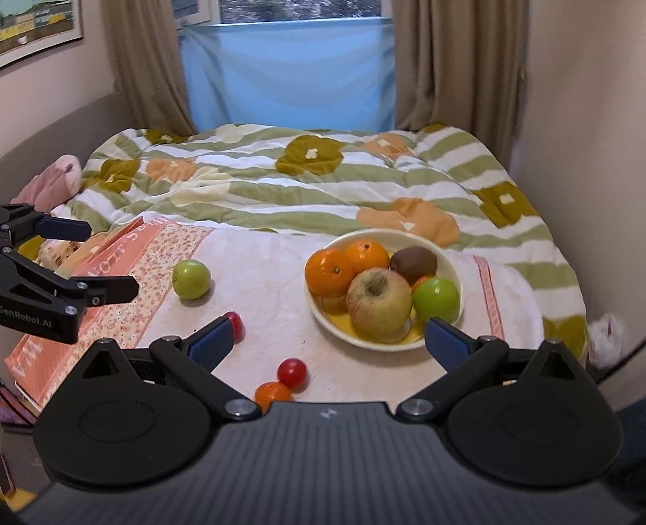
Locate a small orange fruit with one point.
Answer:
(271, 394)

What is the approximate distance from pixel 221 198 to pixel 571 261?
4.049 ft

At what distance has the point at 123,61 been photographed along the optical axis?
3.780 ft

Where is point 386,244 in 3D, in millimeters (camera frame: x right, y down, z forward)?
(86, -6, 434)

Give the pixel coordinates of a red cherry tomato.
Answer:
(235, 325)

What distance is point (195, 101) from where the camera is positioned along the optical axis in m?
1.460

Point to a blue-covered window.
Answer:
(289, 77)

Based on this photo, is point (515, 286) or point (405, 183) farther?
point (405, 183)

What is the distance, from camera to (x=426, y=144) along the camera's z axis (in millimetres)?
1148

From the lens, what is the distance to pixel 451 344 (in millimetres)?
104

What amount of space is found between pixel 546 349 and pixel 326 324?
0.849 ft

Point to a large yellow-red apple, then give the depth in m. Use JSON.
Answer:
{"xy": [380, 303], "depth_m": 0.299}

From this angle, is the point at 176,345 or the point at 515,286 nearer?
the point at 176,345

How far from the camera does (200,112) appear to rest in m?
1.506

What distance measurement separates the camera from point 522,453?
0.119 feet

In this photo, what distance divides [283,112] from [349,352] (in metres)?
1.458

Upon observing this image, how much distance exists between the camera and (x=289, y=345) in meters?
0.334

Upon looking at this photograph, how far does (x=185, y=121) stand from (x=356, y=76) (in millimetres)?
953

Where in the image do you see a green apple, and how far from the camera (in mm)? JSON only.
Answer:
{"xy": [435, 300], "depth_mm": 298}

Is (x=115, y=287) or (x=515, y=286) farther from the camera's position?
(x=515, y=286)

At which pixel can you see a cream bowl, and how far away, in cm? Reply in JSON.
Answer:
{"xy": [444, 268], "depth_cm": 38.8}

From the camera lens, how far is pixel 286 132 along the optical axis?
1.152 m

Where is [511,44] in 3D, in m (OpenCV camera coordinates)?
(0.836, -0.925, 0.935)
